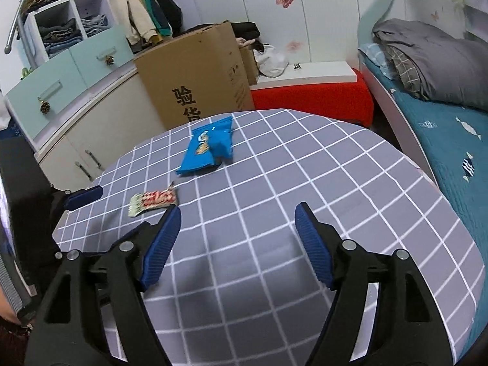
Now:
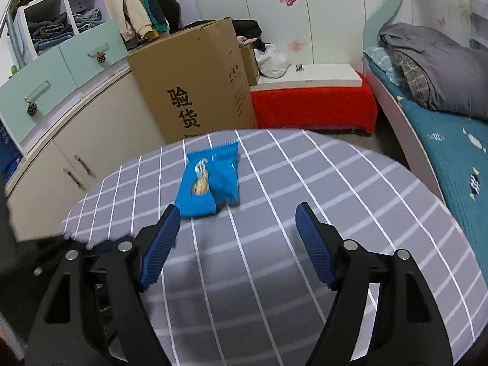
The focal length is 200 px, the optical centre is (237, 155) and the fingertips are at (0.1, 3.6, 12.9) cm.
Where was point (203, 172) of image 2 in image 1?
[204, 139]
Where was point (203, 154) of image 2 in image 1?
[204, 128]
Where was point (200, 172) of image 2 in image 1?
[202, 140]
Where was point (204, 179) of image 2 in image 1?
[205, 143]
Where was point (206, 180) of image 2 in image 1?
[206, 144]
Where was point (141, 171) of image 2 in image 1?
[152, 148]
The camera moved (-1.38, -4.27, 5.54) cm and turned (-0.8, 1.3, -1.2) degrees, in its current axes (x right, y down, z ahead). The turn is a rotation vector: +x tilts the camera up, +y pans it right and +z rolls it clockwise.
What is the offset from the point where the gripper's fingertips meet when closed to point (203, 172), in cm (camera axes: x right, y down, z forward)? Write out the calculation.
In image 1: (204, 139)
Lens distortion: small
Without the rotation = (204, 139) rotated by (0.8, -1.3, 1.2) degrees = (200, 135)
Parallax in y = 135 - 172 = -37 px
Pixels from centre = 135 - 155 = -20 px
Depth = (focal length * move down - pixels from centre * move ahead) / parallax = (200 * (-4.27) - (-20) * 5.54) / (-37) = (-854 - (-110.8)) / (-37) = -743.2 / (-37) = 20.1 cm
Right of the camera = (x - centre x) * depth / focal length = (203 - 237) * 20.1 / 200 = -3.4 cm
Down from the camera = (y - centre y) * depth / focal length = (172 - 155) * 20.1 / 200 = 1.7 cm
From the fingertips = (right, down, depth) - fingertips = (-3.4, 1.7, 20.1) - (0.1, 3.6, 12.9) = (-3.5, -1.9, 7.2) cm
Between the fingers? no
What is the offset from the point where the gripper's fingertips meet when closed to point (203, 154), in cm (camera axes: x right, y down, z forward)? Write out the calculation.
In image 1: (204, 128)
Lens distortion: small
Without the rotation = (204, 128) rotated by (0.8, -1.3, 1.2) degrees = (200, 124)
Parallax in y = 124 - 154 = -30 px
Pixels from centre = 124 - 155 = -31 px
Depth = (focal length * move down - pixels from centre * move ahead) / parallax = (200 * (-4.27) - (-31) * 5.54) / (-30) = (-854 - (-171.74)) / (-30) = -682.26 / (-30) = 22.7 cm
Right of the camera = (x - centre x) * depth / focal length = (203 - 237) * 22.7 / 200 = -3.9 cm
Down from the camera = (y - centre y) * depth / focal length = (154 - 155) * 22.7 / 200 = -0.1 cm
From the fingertips = (right, down, depth) - fingertips = (-3.9, -0.1, 22.7) - (0.1, 3.6, 12.9) = (-4.0, -3.7, 9.8) cm
Between the fingers? no
